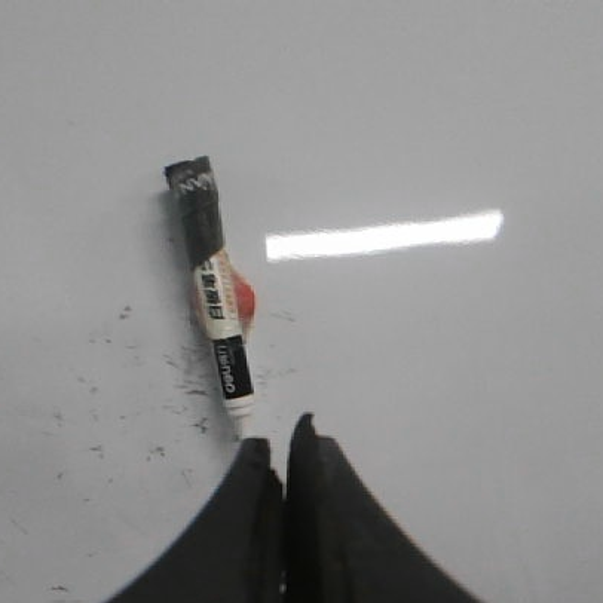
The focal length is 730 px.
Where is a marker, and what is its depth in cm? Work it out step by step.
Pixel: (190, 178)
Edge pixels: (183, 162), (253, 400)
Size in the image = √((253 - 183)² + (400 - 162)²) = 248 px
True size ≈ 11.1 cm
Depth = focal length × true size / size in the image = 730 × 11.1 / 248 = 32.7 cm
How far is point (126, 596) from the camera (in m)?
0.073
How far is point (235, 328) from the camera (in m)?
0.330
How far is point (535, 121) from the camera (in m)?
0.363
